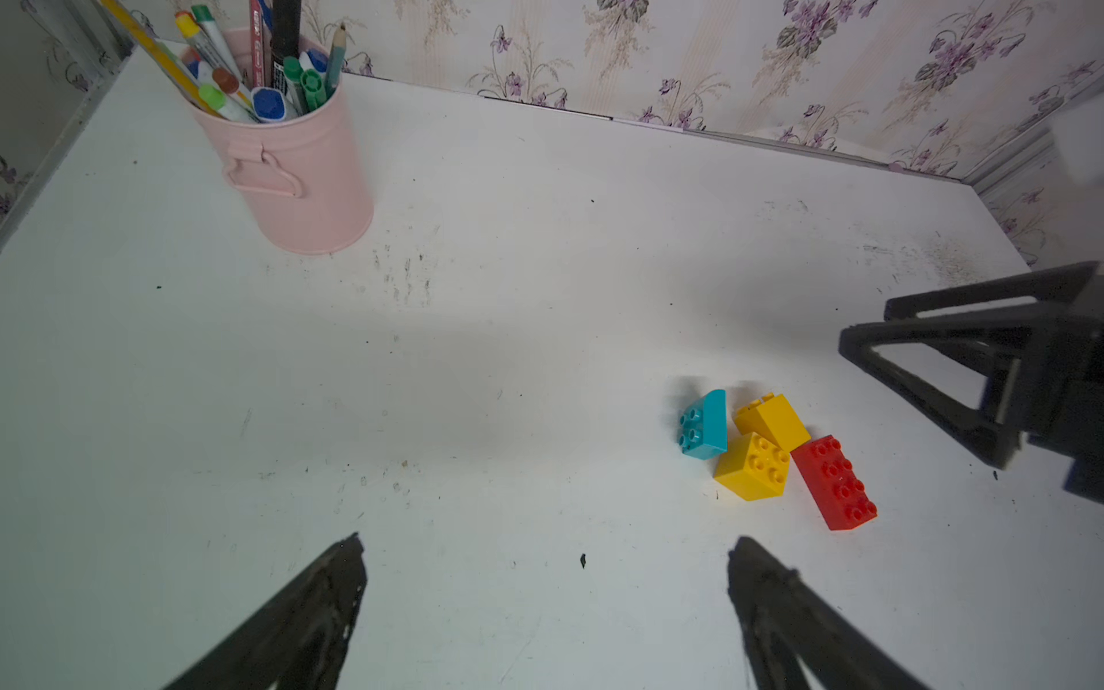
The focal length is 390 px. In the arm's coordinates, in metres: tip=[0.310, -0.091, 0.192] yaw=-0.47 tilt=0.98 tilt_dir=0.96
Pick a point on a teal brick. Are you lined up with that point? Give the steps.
Teal brick: pixel (705, 428)
Where the gripper would land if lowered straight down: (489, 562)
Error right in the image ≈ 0.158 m
Error up in the image ≈ 0.086 m
Image right, in the arm's axes = (cos(yaw), sin(yaw)) = (cos(-0.47), sin(-0.47)) = (0.892, -0.453)
Image up, in the arm's axes = (-sin(yaw), cos(yaw)) = (0.453, 0.892)
Move = error right × image right + error up × image up = 0.158 × (0.892, -0.453) + 0.086 × (0.453, 0.892) = (0.180, 0.005) m
Target = tip + move = (0.310, -0.091) + (0.180, 0.005) = (0.490, -0.086) m
Length of the move = √(0.180² + 0.005²) = 0.180 m
Lined up (within 0.02 m)? 0.180 ≥ 0.02, so no
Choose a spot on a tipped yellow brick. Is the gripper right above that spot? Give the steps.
Tipped yellow brick: pixel (774, 418)
Where the gripper would land if lowered straight down: (489, 562)
Error right in the image ≈ 0.222 m
Error up in the image ≈ 0.096 m
Image right, in the arm's axes = (cos(yaw), sin(yaw)) = (cos(-0.47), sin(-0.47)) = (0.892, -0.453)
Image up, in the arm's axes = (-sin(yaw), cos(yaw)) = (0.453, 0.892)
Move = error right × image right + error up × image up = 0.222 × (0.892, -0.453) + 0.096 × (0.453, 0.892) = (0.242, -0.015) m
Target = tip + move = (0.310, -0.091) + (0.242, -0.015) = (0.552, -0.106) m
Length of the move = √(0.242² + (-0.015)²) = 0.242 m
Lined up (within 0.02 m)? 0.242 ≥ 0.02, so no
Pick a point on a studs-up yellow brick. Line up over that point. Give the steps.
Studs-up yellow brick: pixel (753, 466)
Where the gripper would land if lowered straight down: (489, 562)
Error right in the image ≈ 0.184 m
Error up in the image ≈ 0.057 m
Image right, in the arm's axes = (cos(yaw), sin(yaw)) = (cos(-0.47), sin(-0.47)) = (0.892, -0.453)
Image up, in the arm's axes = (-sin(yaw), cos(yaw)) = (0.453, 0.892)
Move = error right × image right + error up × image up = 0.184 × (0.892, -0.453) + 0.057 × (0.453, 0.892) = (0.190, -0.033) m
Target = tip + move = (0.310, -0.091) + (0.190, -0.033) = (0.500, -0.124) m
Length of the move = √(0.190² + (-0.033)²) = 0.193 m
Lined up already (within 0.02 m)? 0.193 ≥ 0.02, so no
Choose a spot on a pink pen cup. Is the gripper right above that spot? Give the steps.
Pink pen cup: pixel (292, 172)
Where the gripper would land if lowered straight down: (489, 562)
Error right in the image ≈ -0.154 m
Error up in the image ≈ 0.217 m
Image right, in the arm's axes = (cos(yaw), sin(yaw)) = (cos(-0.47), sin(-0.47)) = (0.892, -0.453)
Image up, in the arm's axes = (-sin(yaw), cos(yaw)) = (0.453, 0.892)
Move = error right × image right + error up × image up = -0.154 × (0.892, -0.453) + 0.217 × (0.453, 0.892) = (-0.039, 0.263) m
Target = tip + move = (0.310, -0.091) + (-0.039, 0.263) = (0.271, 0.172) m
Length of the move = √((-0.039)² + 0.263²) = 0.266 m
Lined up (within 0.02 m)? 0.266 ≥ 0.02, so no
